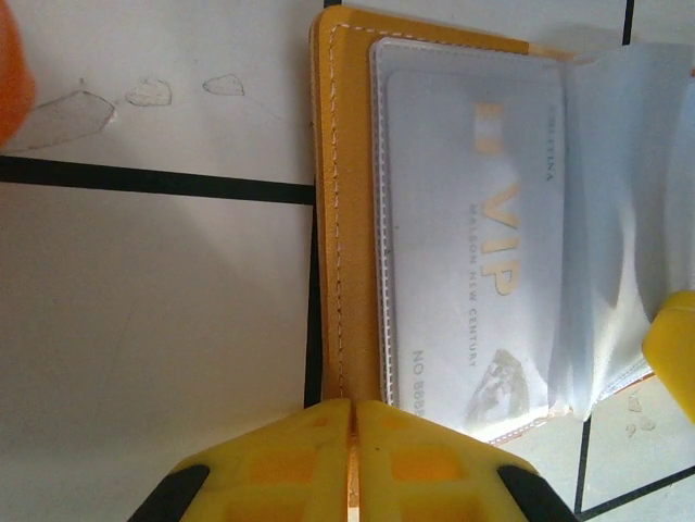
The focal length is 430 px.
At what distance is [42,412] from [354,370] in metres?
0.056

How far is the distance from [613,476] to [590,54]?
14.1 centimetres

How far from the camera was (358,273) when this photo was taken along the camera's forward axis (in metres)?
0.087

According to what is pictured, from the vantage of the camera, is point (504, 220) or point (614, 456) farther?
point (614, 456)

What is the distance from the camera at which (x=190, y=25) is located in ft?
0.245

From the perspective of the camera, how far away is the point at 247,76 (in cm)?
8.0

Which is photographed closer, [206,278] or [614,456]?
[206,278]

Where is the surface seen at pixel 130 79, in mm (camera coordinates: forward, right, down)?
(71, -36, -31)

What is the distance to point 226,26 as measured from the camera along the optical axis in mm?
77

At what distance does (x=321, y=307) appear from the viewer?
89 mm

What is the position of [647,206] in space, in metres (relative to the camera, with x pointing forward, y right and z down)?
(0.124, 0.088, -0.017)

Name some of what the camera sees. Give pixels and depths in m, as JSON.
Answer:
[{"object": "open card holder", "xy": [345, 218], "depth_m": 0.084}]

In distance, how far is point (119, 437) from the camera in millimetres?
76

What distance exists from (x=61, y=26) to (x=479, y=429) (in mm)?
117

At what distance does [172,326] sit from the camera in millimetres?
78

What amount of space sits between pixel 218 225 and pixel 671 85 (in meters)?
0.131

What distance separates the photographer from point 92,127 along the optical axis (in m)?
0.070

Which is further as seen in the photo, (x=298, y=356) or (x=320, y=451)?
(x=298, y=356)
